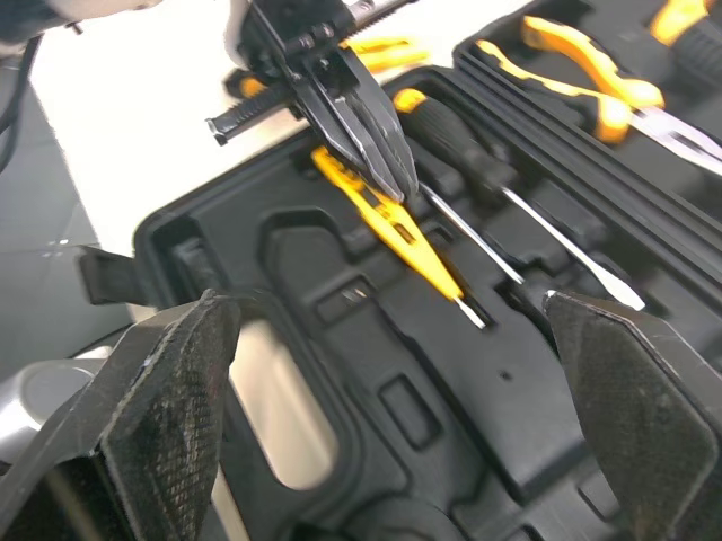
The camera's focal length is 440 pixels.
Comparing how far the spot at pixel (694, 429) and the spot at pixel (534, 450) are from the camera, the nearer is the spot at pixel (694, 429).
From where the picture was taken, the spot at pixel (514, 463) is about 145 mm away.
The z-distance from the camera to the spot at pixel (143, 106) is 321 mm.
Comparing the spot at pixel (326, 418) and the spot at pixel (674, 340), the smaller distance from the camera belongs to the spot at pixel (674, 340).
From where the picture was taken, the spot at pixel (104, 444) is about 51 mm away.
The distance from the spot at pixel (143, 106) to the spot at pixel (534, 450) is 330 mm.
